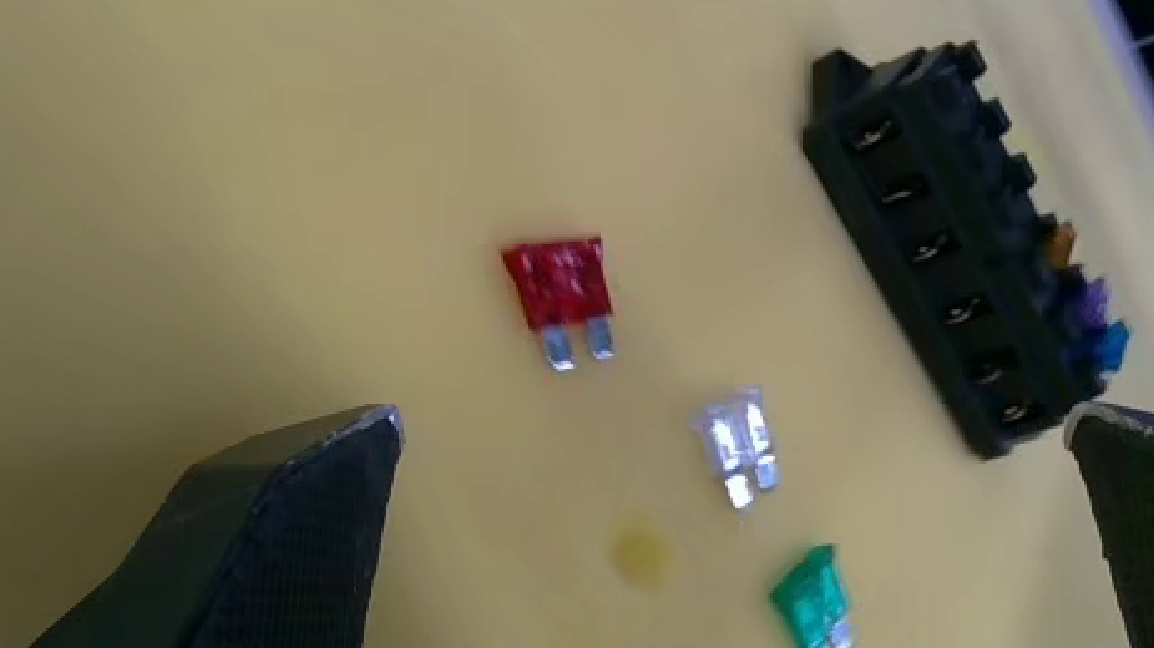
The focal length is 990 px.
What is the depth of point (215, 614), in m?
0.062
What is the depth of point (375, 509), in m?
0.092
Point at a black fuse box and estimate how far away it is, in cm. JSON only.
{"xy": [918, 170], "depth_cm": 22.5}
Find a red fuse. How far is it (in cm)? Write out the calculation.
Location: (557, 277)
Opposite edges: (551, 243), (569, 369)
Size in the image = sqrt((569 - 551)^2 + (369 - 243)^2) = 127 px
Real size: about 1.9 cm
Distance from the camera = focal length * real size / size in the image = 990 * 1.9 / 127 = 14.8 cm
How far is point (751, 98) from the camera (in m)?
0.221
